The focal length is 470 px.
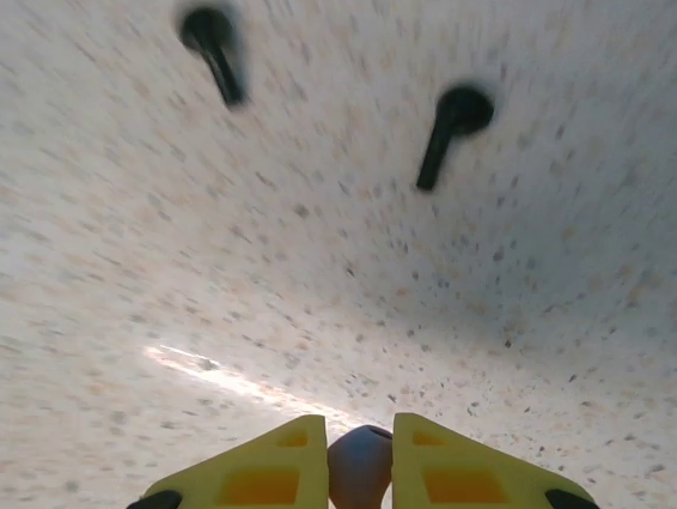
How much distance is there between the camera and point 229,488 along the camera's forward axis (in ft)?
0.223

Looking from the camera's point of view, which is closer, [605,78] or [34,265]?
[605,78]

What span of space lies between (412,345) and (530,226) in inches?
2.01

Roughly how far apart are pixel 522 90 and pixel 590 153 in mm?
27

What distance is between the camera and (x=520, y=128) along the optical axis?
13.6 cm

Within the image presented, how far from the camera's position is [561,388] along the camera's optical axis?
0.459 feet

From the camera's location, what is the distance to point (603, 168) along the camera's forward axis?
133 millimetres

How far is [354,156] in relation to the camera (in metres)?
0.146

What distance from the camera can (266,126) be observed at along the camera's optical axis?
15.0 centimetres

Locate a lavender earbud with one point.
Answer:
[355, 467]

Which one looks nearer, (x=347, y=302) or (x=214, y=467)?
(x=214, y=467)

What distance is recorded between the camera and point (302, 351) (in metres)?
0.154

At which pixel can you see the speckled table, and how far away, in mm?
(543, 334), 140 mm

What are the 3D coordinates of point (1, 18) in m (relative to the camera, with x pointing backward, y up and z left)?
(-0.165, 0.080, 0.115)

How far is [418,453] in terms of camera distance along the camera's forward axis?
73 millimetres

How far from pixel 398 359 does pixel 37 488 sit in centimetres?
14.8

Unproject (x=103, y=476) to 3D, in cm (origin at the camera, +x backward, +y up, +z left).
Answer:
(-17.3, -8.2, 8.7)

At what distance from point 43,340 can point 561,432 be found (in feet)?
0.595

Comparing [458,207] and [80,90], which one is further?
[80,90]
